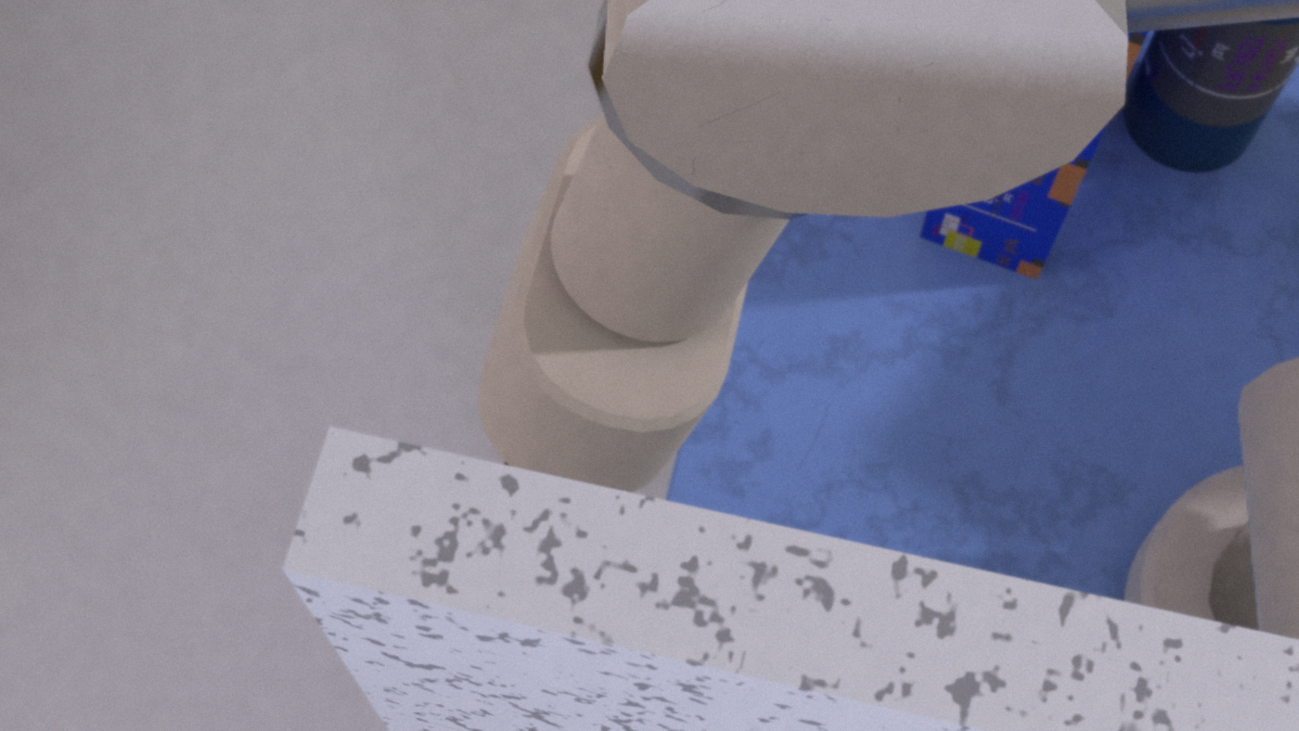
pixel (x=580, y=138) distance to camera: 18in
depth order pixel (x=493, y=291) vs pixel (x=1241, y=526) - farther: pixel (x=493, y=291)
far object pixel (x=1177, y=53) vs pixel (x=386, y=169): pixel (x=386, y=169)
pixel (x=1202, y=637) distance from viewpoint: 9in
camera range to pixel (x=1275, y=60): 28in
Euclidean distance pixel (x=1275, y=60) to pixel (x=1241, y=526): 7in
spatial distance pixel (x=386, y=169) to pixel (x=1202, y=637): 65in
